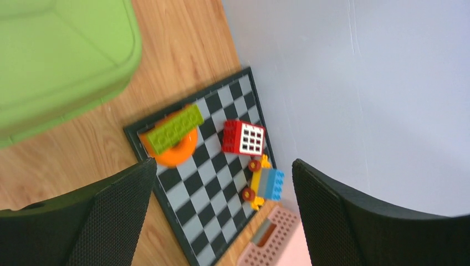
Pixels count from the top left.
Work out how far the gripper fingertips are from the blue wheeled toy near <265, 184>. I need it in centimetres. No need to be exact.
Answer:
37 centimetres
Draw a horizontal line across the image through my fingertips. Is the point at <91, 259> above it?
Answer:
no
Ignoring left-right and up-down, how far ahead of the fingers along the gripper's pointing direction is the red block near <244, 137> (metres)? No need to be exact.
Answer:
0.21 metres
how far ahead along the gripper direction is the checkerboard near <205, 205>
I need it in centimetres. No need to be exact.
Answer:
10 centimetres
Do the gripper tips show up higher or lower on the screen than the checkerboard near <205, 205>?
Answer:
higher
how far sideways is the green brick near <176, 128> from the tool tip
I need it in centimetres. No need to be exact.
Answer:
8 centimetres to the left
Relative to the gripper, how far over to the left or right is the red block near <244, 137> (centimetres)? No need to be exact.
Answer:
3 centimetres to the right
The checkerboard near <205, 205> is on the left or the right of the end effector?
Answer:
left
